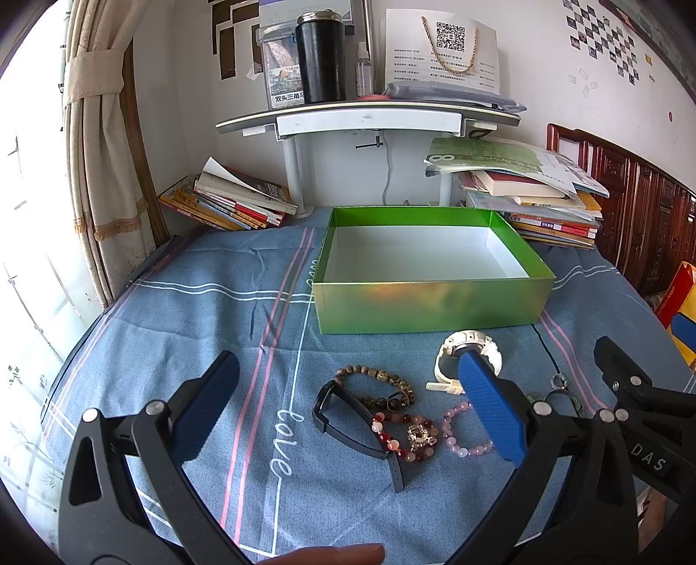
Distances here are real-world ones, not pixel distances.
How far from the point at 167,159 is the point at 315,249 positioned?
0.460 m

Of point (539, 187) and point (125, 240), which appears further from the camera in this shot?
point (125, 240)

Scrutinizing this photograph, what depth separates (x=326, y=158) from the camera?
1.974 feet

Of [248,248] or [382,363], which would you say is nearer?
[382,363]

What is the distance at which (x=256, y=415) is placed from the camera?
21.7 centimetres

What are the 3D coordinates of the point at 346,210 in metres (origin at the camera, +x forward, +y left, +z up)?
(0.422, 0.002, 0.106)

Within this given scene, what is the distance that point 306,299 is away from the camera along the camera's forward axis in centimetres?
35.5

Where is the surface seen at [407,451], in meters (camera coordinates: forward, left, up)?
(0.180, -0.049, -0.143)

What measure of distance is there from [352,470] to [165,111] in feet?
2.563

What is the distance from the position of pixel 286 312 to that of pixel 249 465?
0.648ft

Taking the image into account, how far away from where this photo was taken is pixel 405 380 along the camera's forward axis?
23.5cm

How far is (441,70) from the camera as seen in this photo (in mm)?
368

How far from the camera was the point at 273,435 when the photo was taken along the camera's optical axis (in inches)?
7.87

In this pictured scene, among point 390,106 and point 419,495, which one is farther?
point 390,106

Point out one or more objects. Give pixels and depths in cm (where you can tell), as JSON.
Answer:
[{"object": "green box", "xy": [431, 304], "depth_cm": 26.5}, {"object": "black band watch", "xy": [348, 413]}, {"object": "blue cloth", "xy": [183, 330], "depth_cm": 31.2}, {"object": "brown bead bracelet", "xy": [374, 378]}, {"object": "white shelf", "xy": [370, 120], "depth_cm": 30.0}, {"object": "white watch", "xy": [448, 349], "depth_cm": 24.1}]

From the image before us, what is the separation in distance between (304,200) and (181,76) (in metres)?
0.513

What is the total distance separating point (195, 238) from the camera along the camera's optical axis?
1.793ft

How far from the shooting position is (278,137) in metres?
0.324
